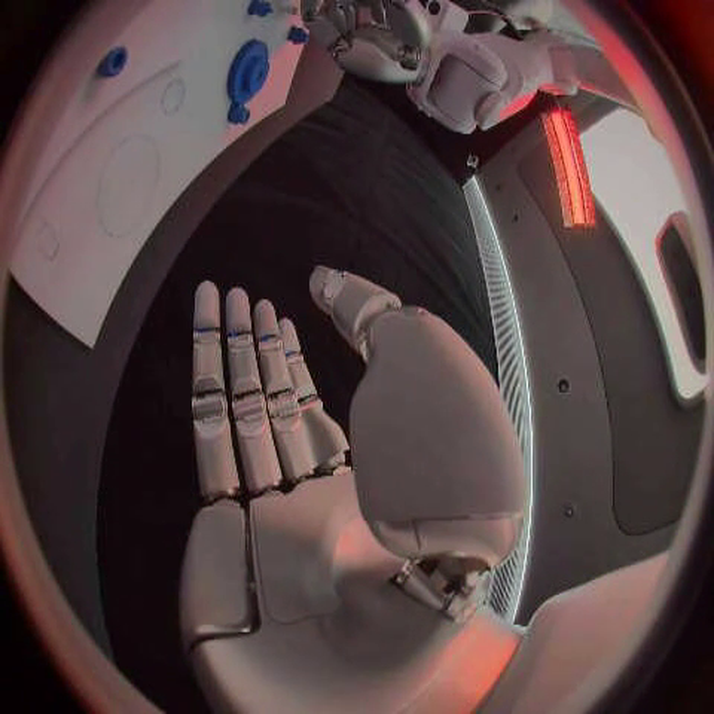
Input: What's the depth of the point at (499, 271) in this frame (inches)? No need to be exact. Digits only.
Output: 63
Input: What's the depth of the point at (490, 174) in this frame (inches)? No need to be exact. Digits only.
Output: 69
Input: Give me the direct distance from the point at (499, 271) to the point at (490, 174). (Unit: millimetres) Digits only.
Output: 1197
